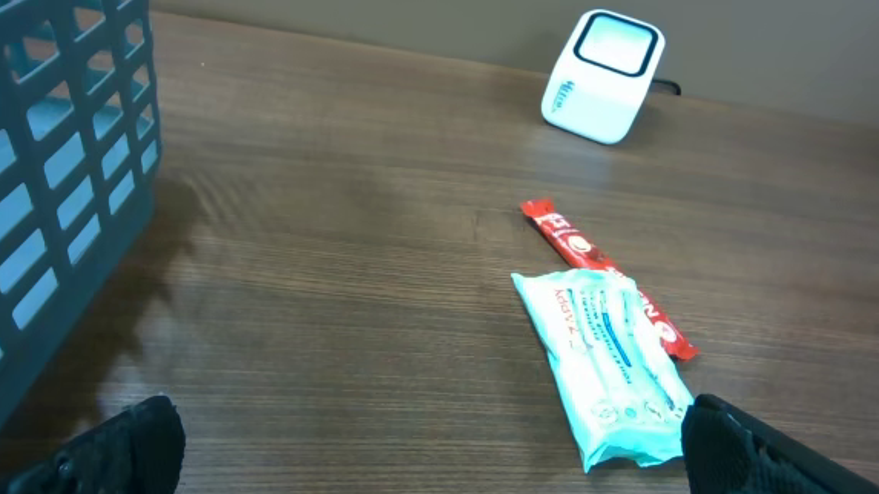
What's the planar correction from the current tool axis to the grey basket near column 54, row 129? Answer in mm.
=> left by 148, then up by 29
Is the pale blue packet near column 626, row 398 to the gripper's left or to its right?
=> right
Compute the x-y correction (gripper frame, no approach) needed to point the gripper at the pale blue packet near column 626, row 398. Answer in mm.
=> right by 96, then down by 108
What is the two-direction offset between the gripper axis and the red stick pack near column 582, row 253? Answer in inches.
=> right by 3.9, then down by 3.4
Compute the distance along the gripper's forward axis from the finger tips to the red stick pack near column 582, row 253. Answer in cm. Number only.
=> 24.2
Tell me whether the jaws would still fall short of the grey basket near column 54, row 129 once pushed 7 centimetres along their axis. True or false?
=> True.
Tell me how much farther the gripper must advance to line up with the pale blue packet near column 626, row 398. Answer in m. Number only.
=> 0.123
